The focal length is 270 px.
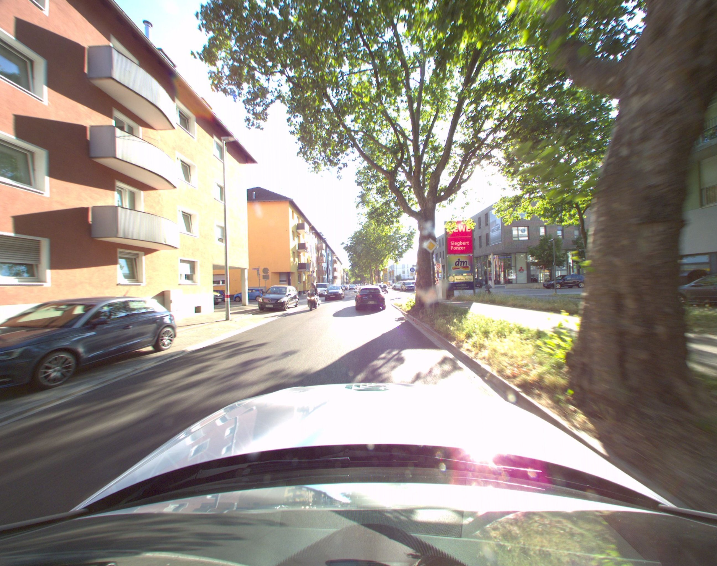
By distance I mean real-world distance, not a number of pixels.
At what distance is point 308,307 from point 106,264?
11.4m

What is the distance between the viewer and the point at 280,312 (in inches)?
647

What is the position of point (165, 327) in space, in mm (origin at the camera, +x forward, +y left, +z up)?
(7087, 5221, -1193)

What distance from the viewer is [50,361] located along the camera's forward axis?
14.6 feet

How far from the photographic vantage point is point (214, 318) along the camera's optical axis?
43.3 feet

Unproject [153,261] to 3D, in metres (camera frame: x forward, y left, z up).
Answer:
(11.98, 9.37, 0.89)

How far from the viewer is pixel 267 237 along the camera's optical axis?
34.4 meters

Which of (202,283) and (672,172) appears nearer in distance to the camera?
(672,172)

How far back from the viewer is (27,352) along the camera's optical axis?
13.9ft

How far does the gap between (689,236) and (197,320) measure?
28847mm

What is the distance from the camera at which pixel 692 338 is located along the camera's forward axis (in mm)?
5077

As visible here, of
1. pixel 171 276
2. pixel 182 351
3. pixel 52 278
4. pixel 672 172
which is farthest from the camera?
pixel 171 276

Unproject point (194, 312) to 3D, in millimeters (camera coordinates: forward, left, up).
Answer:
(14727, 9298, -1707)

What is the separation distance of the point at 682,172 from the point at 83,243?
13974 mm

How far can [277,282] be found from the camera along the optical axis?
115 ft

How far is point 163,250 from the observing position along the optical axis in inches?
492

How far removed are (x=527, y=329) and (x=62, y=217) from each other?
13.7 m

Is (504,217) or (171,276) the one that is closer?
(171,276)

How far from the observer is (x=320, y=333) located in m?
8.53

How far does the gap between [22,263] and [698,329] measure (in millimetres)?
17007

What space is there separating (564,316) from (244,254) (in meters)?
21.3

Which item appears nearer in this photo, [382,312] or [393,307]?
[382,312]

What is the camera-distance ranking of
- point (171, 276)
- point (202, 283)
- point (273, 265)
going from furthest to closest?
point (273, 265) > point (202, 283) > point (171, 276)
